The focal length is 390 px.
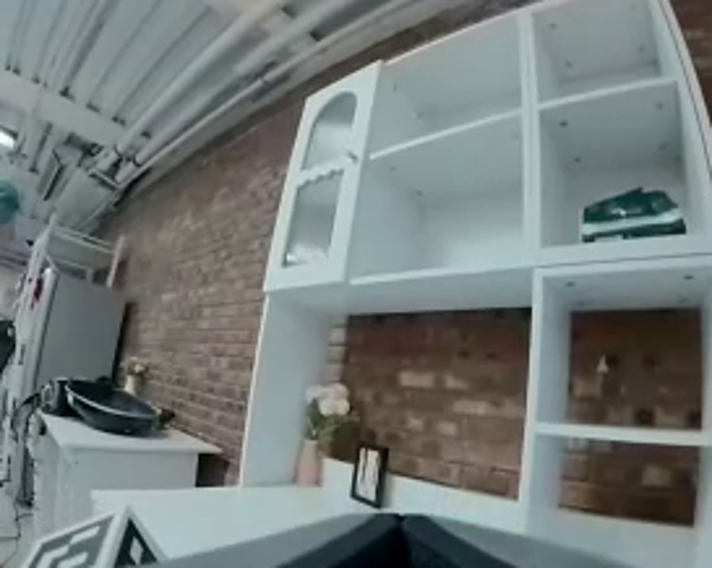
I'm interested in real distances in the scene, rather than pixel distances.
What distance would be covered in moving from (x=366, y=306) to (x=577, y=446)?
65.0cm

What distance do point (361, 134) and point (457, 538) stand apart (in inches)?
40.34

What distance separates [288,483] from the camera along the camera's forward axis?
42.30 inches

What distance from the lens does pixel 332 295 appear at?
40.74 inches

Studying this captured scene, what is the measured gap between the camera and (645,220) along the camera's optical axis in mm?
515

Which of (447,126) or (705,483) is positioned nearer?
(705,483)

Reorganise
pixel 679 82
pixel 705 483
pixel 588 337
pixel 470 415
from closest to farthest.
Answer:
1. pixel 705 483
2. pixel 679 82
3. pixel 588 337
4. pixel 470 415

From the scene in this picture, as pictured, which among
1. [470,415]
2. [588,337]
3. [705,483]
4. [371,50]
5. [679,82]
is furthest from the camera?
[371,50]

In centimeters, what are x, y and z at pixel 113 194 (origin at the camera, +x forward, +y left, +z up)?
(386.3, 256.5, 96.0)

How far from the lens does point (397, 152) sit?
0.933 m

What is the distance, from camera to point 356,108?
106.9 centimetres

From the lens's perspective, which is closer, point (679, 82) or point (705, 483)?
point (705, 483)

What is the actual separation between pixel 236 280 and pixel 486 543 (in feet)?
6.309

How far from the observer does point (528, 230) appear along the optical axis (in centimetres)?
63.5

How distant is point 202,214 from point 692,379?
254.0 centimetres

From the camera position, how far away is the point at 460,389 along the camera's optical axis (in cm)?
97.5

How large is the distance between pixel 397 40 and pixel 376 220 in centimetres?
119.9

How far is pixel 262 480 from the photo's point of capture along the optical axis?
1016 mm

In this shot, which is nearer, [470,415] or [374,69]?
[470,415]

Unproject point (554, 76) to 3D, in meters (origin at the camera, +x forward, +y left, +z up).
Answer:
(0.869, -0.492, 0.539)

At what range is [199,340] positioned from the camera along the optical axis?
1.980 metres

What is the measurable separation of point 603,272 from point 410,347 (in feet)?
2.162

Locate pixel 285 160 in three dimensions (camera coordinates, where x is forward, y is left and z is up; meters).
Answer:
(1.952, 0.359, 0.623)
